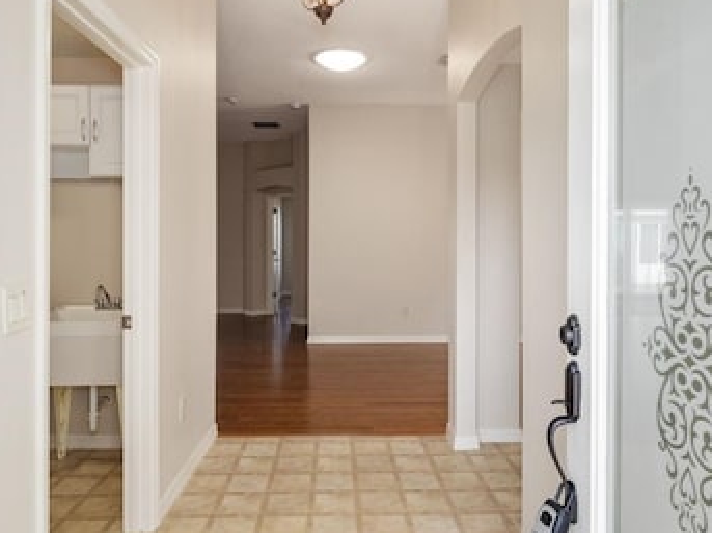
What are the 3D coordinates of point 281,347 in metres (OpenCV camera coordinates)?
(-0.92, 0.99, 7.15)

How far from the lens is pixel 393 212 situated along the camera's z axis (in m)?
7.27

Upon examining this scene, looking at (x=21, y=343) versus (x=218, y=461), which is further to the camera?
(x=218, y=461)

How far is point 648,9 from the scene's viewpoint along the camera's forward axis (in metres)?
1.02

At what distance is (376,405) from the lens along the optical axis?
470 centimetres

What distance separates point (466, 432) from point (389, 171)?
13.9 feet

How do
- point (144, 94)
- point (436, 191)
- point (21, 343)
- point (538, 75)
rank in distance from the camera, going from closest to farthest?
point (21, 343) < point (538, 75) < point (144, 94) < point (436, 191)

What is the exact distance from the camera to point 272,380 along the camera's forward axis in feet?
18.1

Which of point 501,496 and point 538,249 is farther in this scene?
point 501,496

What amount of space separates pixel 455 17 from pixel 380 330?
15.0 ft

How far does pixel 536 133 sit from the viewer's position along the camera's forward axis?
2.05 meters

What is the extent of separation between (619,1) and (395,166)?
243 inches

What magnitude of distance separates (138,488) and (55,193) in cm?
202

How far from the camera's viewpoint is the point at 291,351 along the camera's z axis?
22.7ft

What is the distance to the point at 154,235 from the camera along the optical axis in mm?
2561

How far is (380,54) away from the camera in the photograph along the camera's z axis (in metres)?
5.25

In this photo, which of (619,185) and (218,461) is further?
(218,461)

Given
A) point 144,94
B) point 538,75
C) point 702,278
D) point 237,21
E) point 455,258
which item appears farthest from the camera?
point 237,21

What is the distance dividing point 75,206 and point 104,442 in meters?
1.52

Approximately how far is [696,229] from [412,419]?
3616 mm

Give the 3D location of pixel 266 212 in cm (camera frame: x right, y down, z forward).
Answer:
(-157, -96, 1007)

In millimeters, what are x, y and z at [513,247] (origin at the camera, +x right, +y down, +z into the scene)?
(1058, -130, 3851)

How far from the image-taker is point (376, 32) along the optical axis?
4.69m
